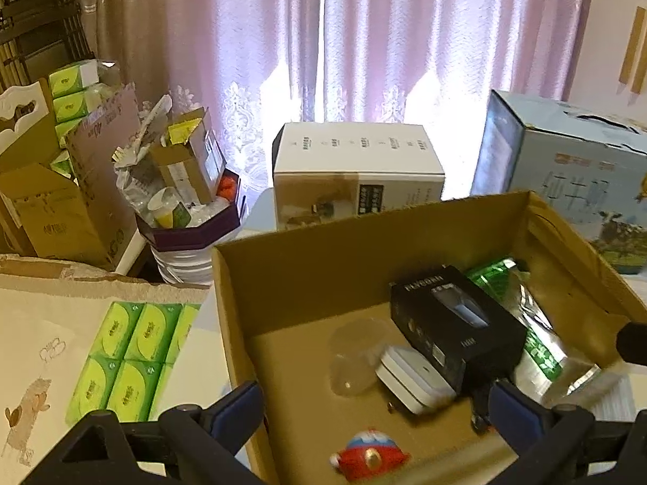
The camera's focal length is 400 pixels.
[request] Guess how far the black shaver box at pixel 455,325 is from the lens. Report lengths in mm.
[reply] 355 mm
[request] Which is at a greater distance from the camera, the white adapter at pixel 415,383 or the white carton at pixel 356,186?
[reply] the white carton
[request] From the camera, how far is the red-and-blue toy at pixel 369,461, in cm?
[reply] 26.3 cm
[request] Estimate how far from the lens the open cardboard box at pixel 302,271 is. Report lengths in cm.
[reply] 35.9 cm
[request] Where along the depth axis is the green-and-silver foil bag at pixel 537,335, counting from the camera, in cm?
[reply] 37.6 cm
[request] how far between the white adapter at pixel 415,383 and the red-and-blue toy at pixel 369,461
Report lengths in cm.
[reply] 8.0 cm
